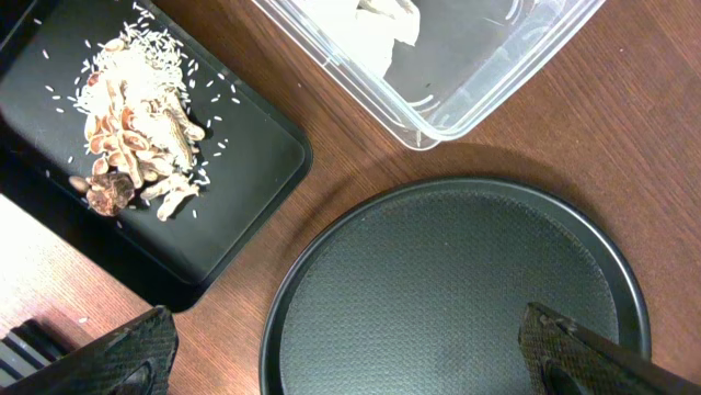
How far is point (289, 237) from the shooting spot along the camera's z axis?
325 mm

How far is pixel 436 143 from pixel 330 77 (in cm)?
10.9

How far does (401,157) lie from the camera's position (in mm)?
319

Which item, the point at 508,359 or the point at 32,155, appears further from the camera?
the point at 508,359

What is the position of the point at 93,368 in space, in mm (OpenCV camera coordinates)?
(-48, 31, 66)

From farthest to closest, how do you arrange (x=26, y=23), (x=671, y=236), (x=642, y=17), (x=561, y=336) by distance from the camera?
1. (x=671, y=236)
2. (x=642, y=17)
3. (x=26, y=23)
4. (x=561, y=336)

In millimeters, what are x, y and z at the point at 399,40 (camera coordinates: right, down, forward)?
(39, -131, 293)

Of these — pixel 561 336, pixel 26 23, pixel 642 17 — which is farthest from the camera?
pixel 642 17

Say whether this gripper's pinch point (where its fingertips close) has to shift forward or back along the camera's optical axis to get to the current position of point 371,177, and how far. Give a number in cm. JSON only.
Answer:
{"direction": "forward", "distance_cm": 22.5}

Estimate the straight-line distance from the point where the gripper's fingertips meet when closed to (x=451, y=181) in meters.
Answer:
0.24

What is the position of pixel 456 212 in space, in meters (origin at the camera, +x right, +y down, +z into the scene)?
(0.095, 0.012, 0.324)

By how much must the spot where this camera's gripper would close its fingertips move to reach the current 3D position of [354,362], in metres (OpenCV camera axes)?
(0.003, 0.124, 0.247)

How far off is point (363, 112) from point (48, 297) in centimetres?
33.3

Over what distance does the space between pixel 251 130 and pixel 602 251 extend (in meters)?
0.34

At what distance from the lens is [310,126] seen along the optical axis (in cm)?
31.2

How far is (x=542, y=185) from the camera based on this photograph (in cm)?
32.9

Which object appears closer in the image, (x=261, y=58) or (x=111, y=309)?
(x=261, y=58)

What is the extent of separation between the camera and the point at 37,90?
0.971ft

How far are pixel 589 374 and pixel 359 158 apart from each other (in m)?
0.26

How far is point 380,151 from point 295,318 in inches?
6.85

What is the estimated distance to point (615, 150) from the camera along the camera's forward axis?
32.8 centimetres

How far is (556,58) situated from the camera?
0.31 meters

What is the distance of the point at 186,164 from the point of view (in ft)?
1.00

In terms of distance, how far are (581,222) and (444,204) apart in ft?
0.40

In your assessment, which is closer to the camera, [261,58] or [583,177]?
[261,58]

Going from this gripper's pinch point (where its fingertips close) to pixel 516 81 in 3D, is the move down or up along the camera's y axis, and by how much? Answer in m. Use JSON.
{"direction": "up", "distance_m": 0.104}

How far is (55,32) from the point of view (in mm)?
290
